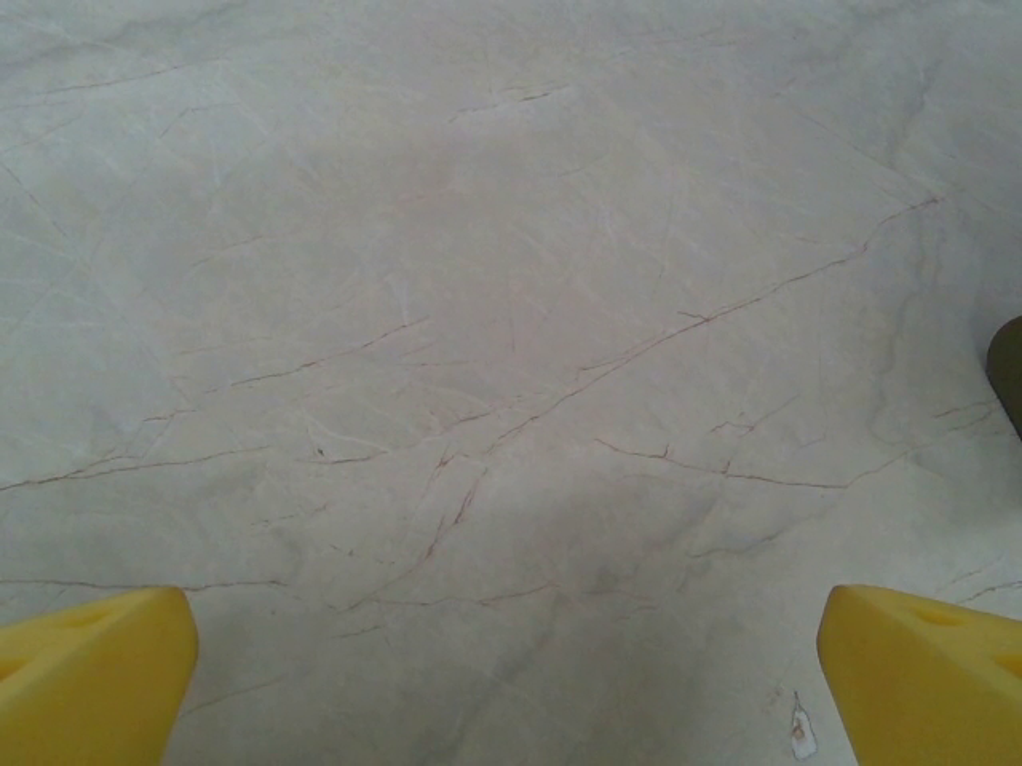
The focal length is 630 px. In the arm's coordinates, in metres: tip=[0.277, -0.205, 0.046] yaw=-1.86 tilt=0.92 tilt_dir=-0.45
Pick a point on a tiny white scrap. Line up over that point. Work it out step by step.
Tiny white scrap: at (804, 731)
Going straight down, the gripper lands at: (474, 637)
Error right in the image ≈ 0.067 m
Error up in the image ≈ -0.017 m
Image right, in the arm's axes = (cos(yaw), sin(yaw)) = (cos(-1.86), sin(-1.86)) = (-0.285, -0.958)
Image up, in the arm's axes = (-sin(yaw), cos(yaw)) = (0.958, -0.285)
Move = error right × image right + error up × image up = 0.067 × (-0.285, -0.958) + (-0.017) × (0.958, -0.285) = (-0.035, -0.059) m
New position = tip + move = (0.277, -0.205) + (-0.035, -0.059) = (0.242, -0.264) m
Distance to move = √((-0.035)² + (-0.059)²) = 0.069 m
Lined up before the move (within 0.02 m)? 0.069 ≥ 0.02, so no
